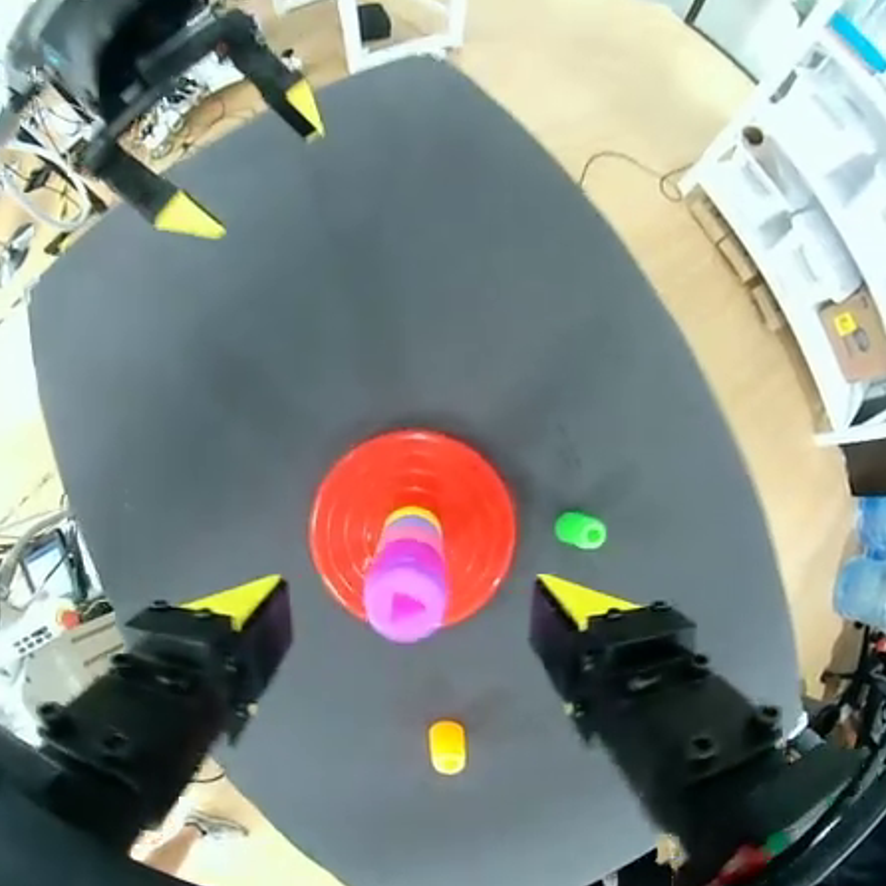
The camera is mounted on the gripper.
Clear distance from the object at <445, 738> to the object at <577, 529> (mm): 199
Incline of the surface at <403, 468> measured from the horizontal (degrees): 4
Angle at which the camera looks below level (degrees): 85
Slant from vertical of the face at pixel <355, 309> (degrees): 90
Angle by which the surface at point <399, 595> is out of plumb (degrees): 87
